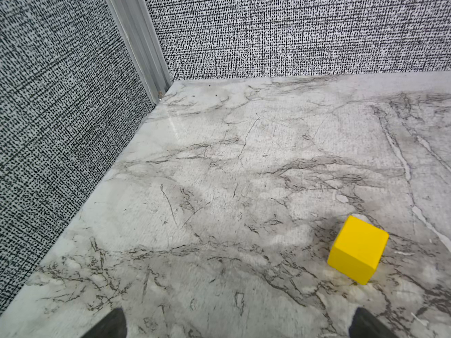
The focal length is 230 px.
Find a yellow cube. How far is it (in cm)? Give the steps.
Position in the image: (357, 249)
Edge pixels: (345, 274), (370, 225)
Span in the image = sqrt((370 - 345)^2 + (274 - 225)^2) = 55 px
Physical span ≈ 3.8 cm
Distance from the camera = focal length * physical span / span in the image = 230 * 3.8 / 55 = 15.9 cm
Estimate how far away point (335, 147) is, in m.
0.254
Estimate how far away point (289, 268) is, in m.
0.183
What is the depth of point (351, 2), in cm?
32.3
